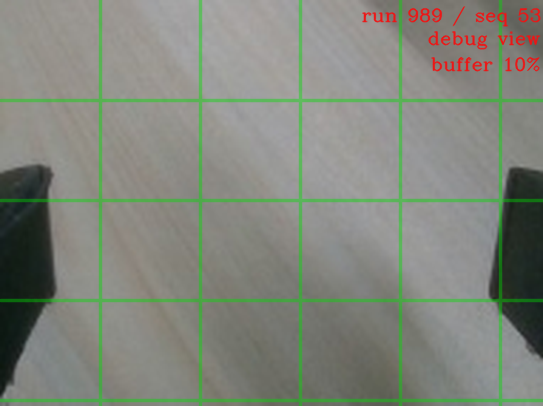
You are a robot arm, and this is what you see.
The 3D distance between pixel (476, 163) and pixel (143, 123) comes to 7.8 cm.
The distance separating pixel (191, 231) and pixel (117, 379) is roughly 3.5 cm.
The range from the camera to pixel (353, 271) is 14.0 cm.
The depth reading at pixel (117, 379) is 13.3 cm.
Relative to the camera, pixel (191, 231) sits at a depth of 14.1 cm.
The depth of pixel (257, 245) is 14.0 cm.
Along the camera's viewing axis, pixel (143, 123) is 14.7 cm out.
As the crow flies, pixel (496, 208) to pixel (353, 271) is 3.5 cm.
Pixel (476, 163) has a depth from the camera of 14.6 cm.
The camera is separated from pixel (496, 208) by 14.4 cm.
